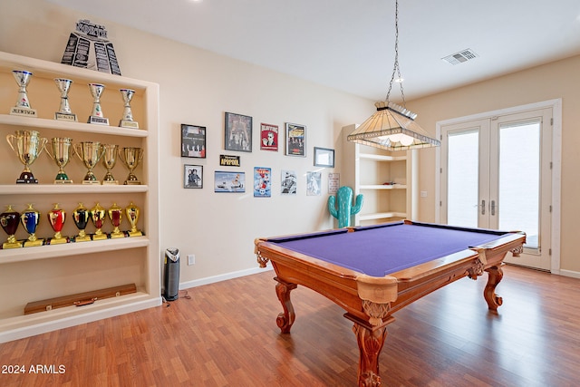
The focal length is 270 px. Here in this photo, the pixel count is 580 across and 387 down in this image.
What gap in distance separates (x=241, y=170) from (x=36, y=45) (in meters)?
2.37

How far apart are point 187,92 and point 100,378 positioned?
9.55 ft

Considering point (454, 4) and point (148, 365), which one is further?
point (454, 4)

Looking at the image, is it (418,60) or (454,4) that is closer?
(454,4)

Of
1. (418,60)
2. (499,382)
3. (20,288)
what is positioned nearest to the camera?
(499,382)

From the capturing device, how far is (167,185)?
3215 millimetres

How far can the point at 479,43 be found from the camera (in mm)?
3289

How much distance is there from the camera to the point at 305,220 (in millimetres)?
4516

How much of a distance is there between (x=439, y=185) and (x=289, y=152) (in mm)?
2990

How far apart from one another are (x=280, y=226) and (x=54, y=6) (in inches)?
139

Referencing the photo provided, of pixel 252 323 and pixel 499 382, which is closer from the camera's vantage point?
pixel 499 382

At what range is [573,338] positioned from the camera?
86.5 inches

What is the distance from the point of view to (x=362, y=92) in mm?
5109

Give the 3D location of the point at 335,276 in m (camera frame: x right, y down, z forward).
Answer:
(0.26, 0.48, 1.54)

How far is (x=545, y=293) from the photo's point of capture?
315cm

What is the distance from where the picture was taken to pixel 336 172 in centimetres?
495

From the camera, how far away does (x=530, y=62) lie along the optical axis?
3.84m

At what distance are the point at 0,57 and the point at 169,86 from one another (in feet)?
4.52

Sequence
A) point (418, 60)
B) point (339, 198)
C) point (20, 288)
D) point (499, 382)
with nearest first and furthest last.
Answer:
point (499, 382) < point (20, 288) < point (418, 60) < point (339, 198)

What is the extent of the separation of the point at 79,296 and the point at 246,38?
329cm

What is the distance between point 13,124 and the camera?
2311mm

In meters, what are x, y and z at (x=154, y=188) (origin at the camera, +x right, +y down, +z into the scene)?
(-1.43, -0.06, 2.85)

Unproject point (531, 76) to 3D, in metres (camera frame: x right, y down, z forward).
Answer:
(3.60, -1.74, 4.01)
